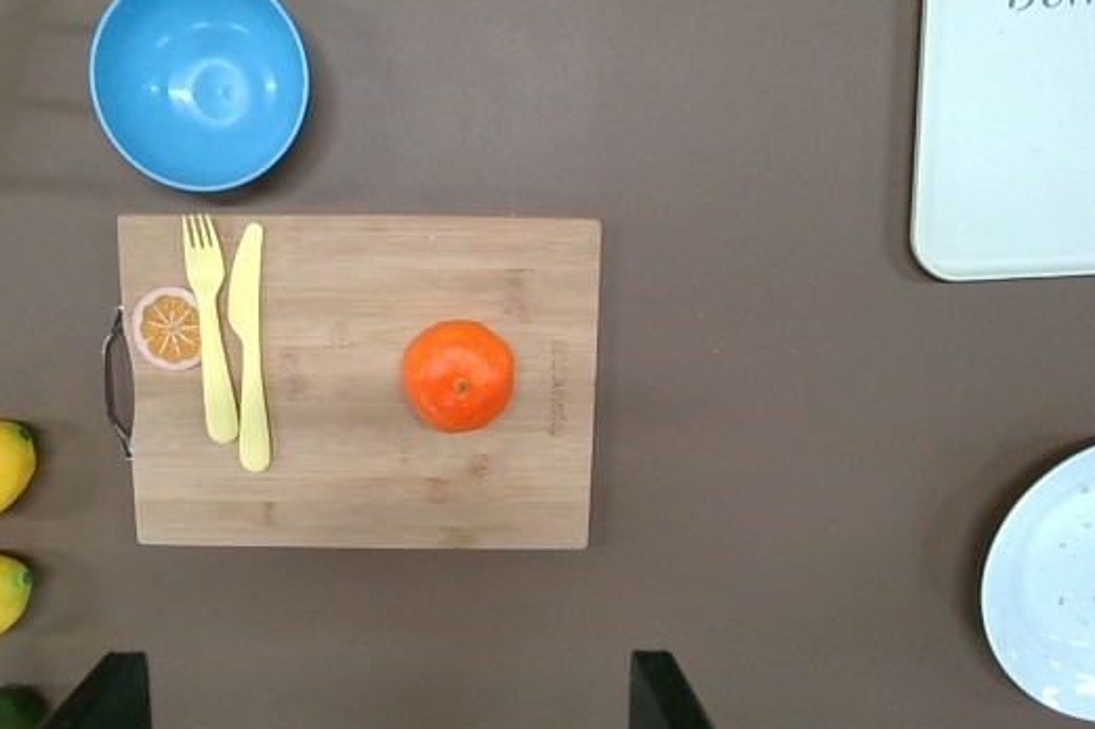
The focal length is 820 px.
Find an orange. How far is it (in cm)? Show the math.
Location: (459, 368)
Endpoints: (402, 376), (513, 376)
Size in the image = 513 − 402 = 111 px
True size ≈ 7.1 cm
Depth = focal length × true size ÷ size in the image = 820 × 7.1 ÷ 111 = 52.5 cm
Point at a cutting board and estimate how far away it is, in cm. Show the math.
Location: (360, 477)
Endpoints: (132, 379), (593, 384)
Size in the image = √((593 − 132)² + (384 − 379)²) = 461 px
True size ≈ 32.3 cm
Depth = focal length × true size ÷ size in the image = 820 × 32.3 ÷ 461 = 57.5 cm
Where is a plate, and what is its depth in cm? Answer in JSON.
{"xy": [1047, 572], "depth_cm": 60.0}
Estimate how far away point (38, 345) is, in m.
0.580
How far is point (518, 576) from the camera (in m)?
0.610
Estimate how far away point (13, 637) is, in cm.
61.8
